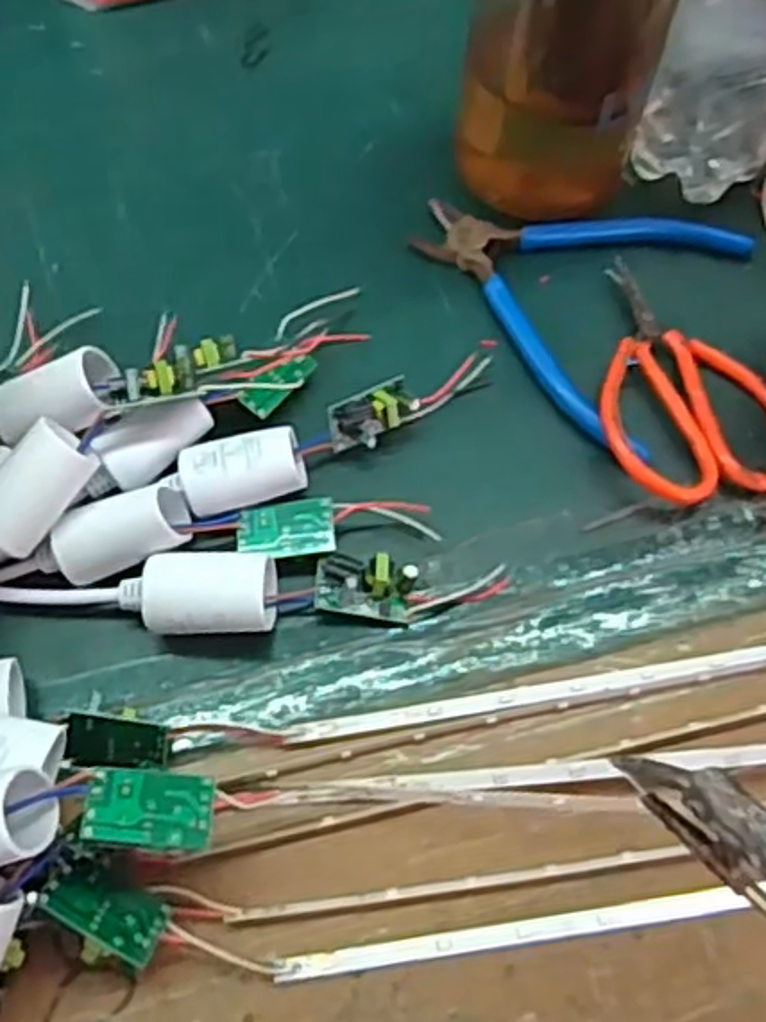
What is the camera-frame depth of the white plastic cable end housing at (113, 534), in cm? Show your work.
Edge pixels: (38, 564), (187, 506)
Physical span parallel to the image plane ≈ 5.7 cm
Span in pixels = √((187 − 38)² + (564 − 506)²) = 160 px
Focal length ≈ 1020 px
Depth = focal length × physical span ÷ span in pixels = 1020 × 5.7 ÷ 160 = 36.3 cm
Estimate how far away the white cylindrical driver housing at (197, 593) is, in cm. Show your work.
Edge pixels: (118, 596), (277, 591)
Physical span parallel to the image plane ≈ 5.6 cm
Span in pixels = √((277 − 118)² + (596 − 591)²) = 159 px
Depth = focal length × physical span ÷ span in pixels = 1020 × 5.6 ÷ 159 = 35.9 cm
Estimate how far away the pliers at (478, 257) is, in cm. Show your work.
Edge pixels: (415, 245), (753, 251)
Physical span parallel to the image plane ≈ 15.0 cm
Span in pixels = √((753 − 415)² + (251 − 245)²) = 338 px
Depth = focal length × physical span ÷ span in pixels = 1020 × 15.0 ÷ 338 = 45.3 cm
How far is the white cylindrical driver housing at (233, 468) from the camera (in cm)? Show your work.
Edge pixels: (178, 487), (302, 455)
Physical span parallel to the image plane ≈ 4.7 cm
Span in pixels = √((302 − 178)² + (487 − 455)²) = 128 px
Depth = focal length × physical span ÷ span in pixels = 1020 × 4.7 ÷ 128 = 37.5 cm
